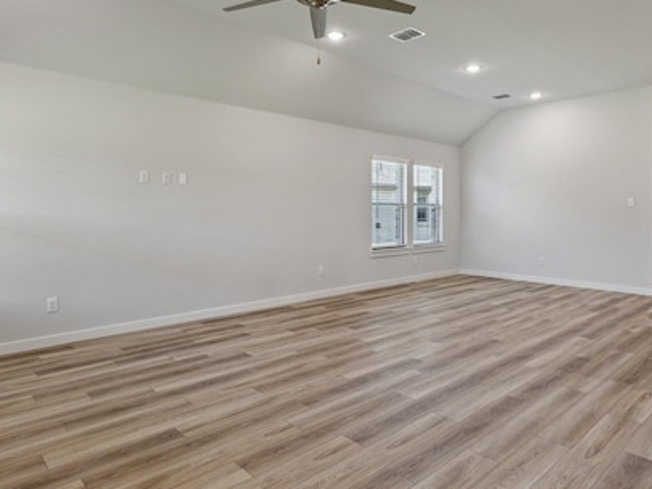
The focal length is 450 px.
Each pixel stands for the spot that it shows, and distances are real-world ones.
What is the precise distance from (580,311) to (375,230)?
3.09 meters

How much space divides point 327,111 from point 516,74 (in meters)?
2.56

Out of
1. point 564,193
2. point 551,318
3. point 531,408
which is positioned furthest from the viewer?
point 564,193

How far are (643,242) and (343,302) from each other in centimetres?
439

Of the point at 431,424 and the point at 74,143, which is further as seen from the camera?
the point at 74,143

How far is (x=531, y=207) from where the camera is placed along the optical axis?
7555mm

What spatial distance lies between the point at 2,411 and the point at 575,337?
470 cm

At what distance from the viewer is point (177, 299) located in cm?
500

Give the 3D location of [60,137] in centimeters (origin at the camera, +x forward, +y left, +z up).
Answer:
(416, 246, 101)

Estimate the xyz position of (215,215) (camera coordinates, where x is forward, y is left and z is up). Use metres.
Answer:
(5.24, 1.28, 0.35)

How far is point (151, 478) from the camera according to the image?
87.0 inches

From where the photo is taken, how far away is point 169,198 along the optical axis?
4869mm

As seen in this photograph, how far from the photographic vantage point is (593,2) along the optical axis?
11.8ft

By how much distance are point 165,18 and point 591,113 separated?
6.24m

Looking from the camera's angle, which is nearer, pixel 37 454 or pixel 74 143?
pixel 37 454

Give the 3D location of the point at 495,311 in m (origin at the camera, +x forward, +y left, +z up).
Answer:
(5.46, -2.07, -0.80)

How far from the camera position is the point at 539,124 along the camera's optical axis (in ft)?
24.2

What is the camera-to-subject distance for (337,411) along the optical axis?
9.42 ft

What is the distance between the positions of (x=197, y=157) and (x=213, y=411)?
3.05m

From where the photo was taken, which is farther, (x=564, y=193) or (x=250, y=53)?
(x=564, y=193)

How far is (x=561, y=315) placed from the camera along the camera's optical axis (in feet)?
17.3

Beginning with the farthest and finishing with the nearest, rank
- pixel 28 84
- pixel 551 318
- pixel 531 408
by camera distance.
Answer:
1. pixel 551 318
2. pixel 28 84
3. pixel 531 408

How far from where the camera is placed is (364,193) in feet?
22.6
